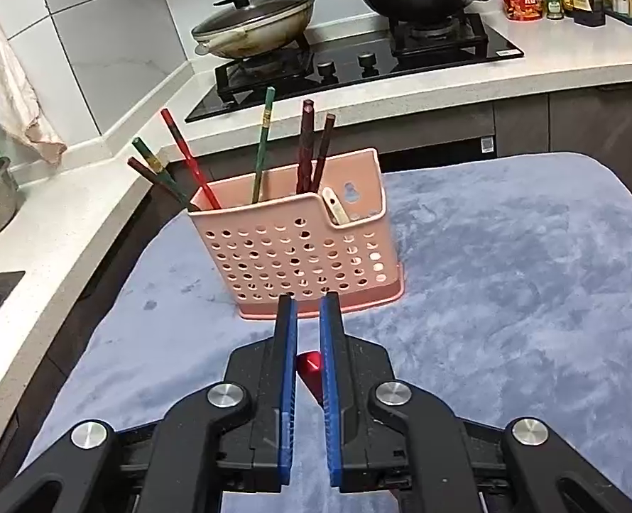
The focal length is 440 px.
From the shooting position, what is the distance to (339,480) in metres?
0.071

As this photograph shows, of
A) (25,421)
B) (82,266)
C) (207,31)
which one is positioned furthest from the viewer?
(207,31)

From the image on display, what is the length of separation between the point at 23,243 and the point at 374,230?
66.8 centimetres

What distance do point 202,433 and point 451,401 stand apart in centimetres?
31.1

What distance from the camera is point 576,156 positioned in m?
0.557

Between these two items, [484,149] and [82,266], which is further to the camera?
[484,149]

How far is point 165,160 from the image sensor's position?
2.863 ft

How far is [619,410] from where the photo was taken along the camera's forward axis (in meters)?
0.272

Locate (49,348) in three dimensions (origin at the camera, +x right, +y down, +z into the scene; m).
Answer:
(-0.366, 0.138, 0.522)

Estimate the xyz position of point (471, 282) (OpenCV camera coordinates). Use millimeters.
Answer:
(158, 29, 429)

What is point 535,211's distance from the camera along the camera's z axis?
1.577 feet

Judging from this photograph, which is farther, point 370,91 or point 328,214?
point 370,91

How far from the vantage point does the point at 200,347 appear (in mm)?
469

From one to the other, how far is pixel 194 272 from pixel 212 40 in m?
0.603

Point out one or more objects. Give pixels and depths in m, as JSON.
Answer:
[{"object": "pink perforated utensil basket", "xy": [299, 245], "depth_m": 0.413}, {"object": "pale flat handle", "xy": [335, 207], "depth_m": 0.427}, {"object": "blue-grey plush cloth", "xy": [554, 291], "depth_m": 0.384}, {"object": "red chopstick", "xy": [308, 366], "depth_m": 0.123}]

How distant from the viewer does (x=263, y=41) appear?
90.8cm

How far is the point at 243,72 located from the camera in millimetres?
1048

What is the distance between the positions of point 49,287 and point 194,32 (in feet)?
2.401
